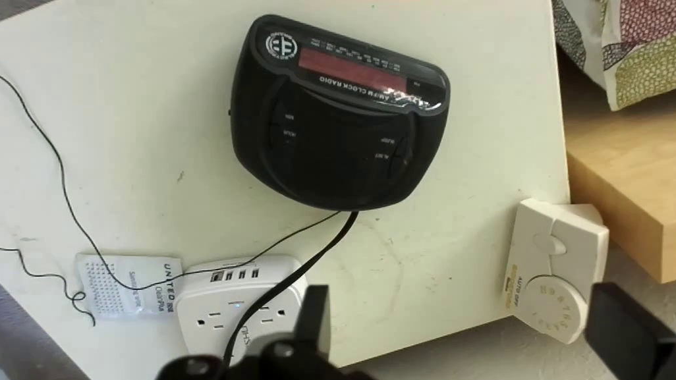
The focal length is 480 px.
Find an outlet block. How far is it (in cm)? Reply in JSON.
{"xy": [212, 299], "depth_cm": 36.1}
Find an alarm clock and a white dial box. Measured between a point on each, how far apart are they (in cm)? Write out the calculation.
Alarm clock: pixel (340, 121), depth ≈ 29.4 cm
White dial box: pixel (556, 273), depth ≈ 37.8 cm
Offset in the image plane ≈ 19.0 cm
Depth offset = 37.8 - 29.4 = 8.4 cm
Straight-line distance = √(offset in the image plane² + depth offset²) = √(19.0² + 8.4²) = 20.8 cm
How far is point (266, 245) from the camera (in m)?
0.391
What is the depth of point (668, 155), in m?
0.375
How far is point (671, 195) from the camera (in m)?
0.334
